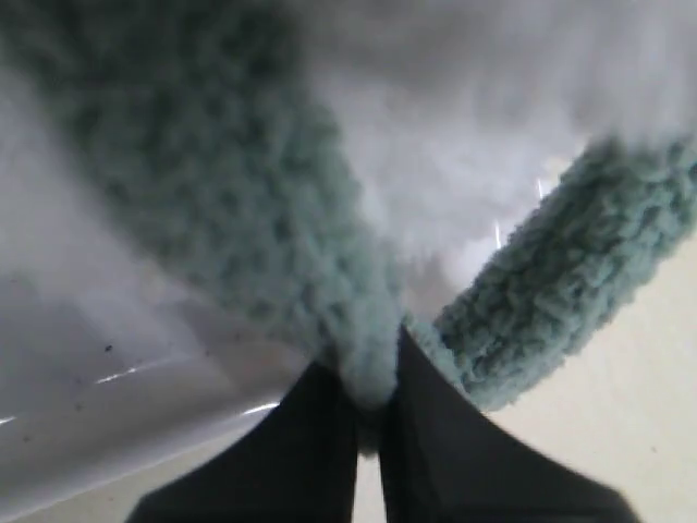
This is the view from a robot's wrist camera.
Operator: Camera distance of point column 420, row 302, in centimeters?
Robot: 17.8 centimetres, roughly.
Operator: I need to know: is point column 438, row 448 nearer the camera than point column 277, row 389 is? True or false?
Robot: True
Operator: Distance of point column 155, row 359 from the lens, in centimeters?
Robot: Point column 155, row 359 sits about 13.7 centimetres away.
